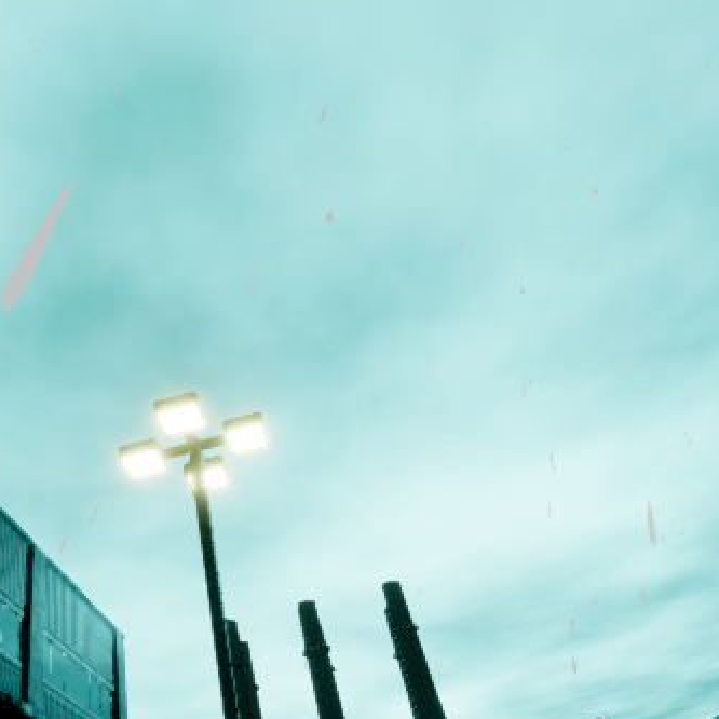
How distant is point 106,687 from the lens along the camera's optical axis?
80.9 ft

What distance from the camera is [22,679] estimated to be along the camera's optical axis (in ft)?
58.8

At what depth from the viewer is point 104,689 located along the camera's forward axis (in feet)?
80.4

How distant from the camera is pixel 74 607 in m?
23.4

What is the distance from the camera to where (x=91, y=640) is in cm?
2425

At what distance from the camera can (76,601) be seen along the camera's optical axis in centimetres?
2379

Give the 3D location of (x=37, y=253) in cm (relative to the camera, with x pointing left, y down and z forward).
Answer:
(46, -15, 94)

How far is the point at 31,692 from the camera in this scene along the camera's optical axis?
17840mm

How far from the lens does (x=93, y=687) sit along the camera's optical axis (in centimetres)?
2348

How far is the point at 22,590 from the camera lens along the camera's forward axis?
1955 cm
